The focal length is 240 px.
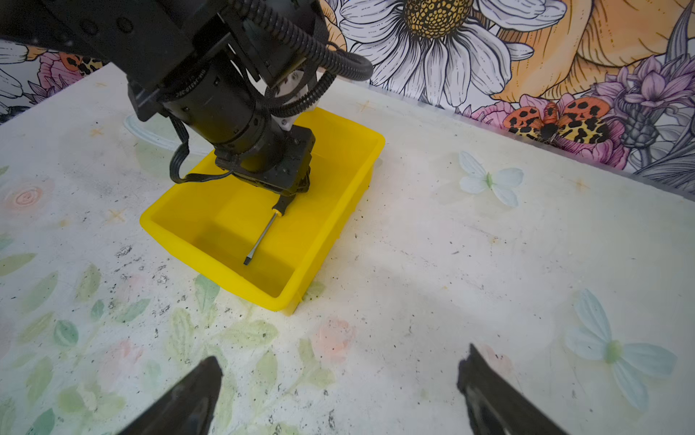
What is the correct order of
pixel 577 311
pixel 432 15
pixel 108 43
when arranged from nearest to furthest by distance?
pixel 108 43
pixel 577 311
pixel 432 15

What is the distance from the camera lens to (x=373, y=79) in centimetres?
51.3

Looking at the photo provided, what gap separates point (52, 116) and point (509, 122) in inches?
32.63

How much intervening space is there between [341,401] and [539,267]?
0.292m

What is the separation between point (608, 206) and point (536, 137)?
15.8 cm

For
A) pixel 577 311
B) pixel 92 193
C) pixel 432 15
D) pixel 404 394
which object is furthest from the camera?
pixel 432 15

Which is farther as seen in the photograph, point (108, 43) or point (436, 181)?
point (436, 181)

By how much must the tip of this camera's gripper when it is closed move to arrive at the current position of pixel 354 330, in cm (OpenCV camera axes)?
(1.7, 5.6, 17.8)

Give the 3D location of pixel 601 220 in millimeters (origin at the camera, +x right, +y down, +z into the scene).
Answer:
(381, -11, 353)

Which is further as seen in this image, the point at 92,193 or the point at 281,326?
the point at 92,193

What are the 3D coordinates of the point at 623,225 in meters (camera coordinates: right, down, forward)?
(0.411, -0.005, 0.351)

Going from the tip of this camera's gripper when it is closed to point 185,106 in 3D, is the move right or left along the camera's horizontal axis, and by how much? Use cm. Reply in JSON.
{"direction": "left", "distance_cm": 10.1}

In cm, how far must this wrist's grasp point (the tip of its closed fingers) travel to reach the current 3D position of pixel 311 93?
16.8

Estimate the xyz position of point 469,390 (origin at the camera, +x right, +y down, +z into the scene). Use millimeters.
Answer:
(45, 53, 85)

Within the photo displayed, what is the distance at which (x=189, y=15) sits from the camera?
129 millimetres

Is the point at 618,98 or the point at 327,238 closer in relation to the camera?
the point at 327,238

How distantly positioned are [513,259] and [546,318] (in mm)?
71

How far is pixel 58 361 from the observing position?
9.83 inches

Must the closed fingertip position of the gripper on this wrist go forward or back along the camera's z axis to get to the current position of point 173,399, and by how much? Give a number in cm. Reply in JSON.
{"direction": "back", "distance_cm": 2.3}

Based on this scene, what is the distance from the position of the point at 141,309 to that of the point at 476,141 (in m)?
0.538

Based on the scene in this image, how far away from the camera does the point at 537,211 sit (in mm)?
358

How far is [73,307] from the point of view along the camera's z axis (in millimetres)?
276

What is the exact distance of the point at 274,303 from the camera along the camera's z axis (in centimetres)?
21.0

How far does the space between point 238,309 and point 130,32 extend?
23.9cm

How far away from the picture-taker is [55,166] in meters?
0.375

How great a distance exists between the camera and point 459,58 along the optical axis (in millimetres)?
416

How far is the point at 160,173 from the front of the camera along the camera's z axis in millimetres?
372
